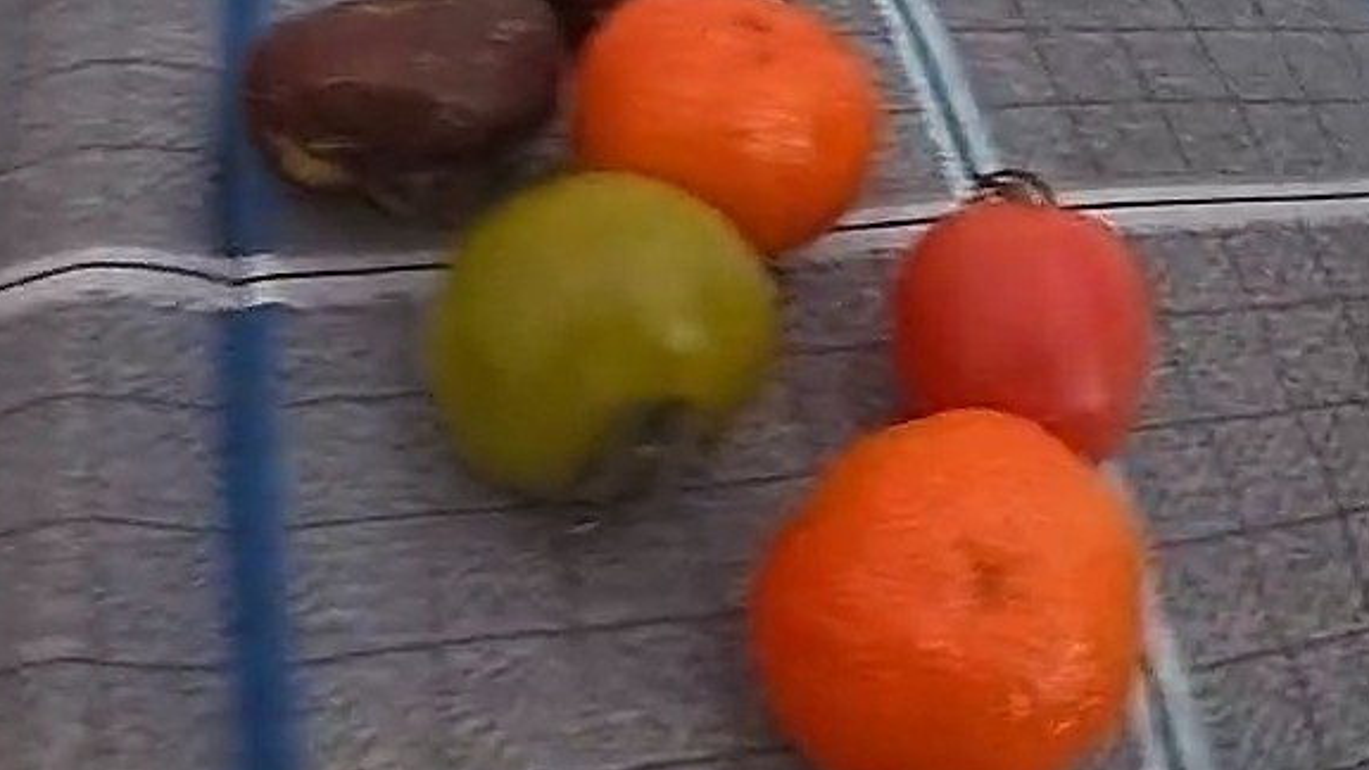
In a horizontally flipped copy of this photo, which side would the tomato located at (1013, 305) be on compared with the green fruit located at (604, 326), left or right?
Left.
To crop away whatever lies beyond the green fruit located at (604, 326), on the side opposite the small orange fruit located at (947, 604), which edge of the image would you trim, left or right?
Left.
